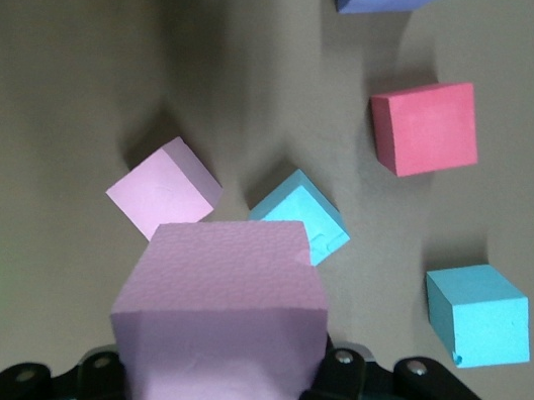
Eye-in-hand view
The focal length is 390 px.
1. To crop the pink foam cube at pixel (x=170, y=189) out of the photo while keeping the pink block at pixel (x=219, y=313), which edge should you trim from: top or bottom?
top
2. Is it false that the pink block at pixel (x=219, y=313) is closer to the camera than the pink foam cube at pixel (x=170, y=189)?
no
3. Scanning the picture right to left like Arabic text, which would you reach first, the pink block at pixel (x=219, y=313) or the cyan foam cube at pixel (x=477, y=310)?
the cyan foam cube
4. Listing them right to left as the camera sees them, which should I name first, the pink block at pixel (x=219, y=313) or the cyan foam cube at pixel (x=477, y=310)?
the cyan foam cube
